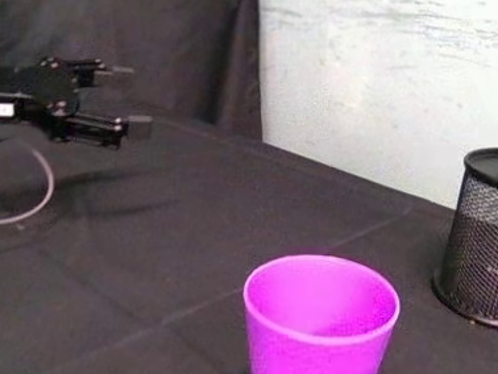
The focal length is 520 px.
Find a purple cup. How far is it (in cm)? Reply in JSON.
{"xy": [320, 311], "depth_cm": 24.4}
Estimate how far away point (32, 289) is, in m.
0.355
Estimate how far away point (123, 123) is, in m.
0.396
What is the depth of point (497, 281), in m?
0.326
